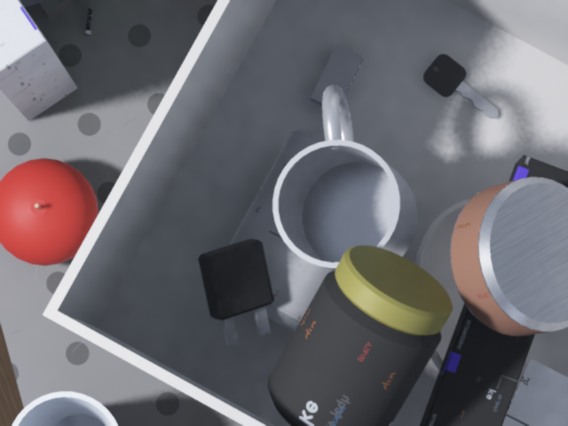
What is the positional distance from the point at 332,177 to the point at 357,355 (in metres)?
0.17

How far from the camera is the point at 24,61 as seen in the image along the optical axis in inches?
45.65

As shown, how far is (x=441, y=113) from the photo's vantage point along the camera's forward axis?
131.4 cm

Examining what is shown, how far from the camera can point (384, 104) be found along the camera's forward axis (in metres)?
1.31

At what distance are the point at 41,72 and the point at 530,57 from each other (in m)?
0.32

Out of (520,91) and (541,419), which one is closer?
(541,419)

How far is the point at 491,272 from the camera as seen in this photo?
110.7 cm

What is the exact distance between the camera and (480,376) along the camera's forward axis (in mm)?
1167

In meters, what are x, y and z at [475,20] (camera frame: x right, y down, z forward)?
(0.122, -0.122, 1.319)

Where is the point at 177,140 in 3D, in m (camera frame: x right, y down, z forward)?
(-0.062, -0.042, 1.202)

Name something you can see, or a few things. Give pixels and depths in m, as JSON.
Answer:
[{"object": "can", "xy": [514, 256], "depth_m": 1.116}, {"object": "key", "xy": [454, 82], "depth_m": 1.312}]

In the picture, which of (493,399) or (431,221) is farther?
(431,221)

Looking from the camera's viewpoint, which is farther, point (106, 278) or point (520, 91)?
point (520, 91)

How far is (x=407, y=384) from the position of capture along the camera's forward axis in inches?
43.64

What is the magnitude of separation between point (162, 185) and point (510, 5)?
0.24m

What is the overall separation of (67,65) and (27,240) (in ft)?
0.43

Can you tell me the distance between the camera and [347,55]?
130.4cm

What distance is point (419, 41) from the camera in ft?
4.32
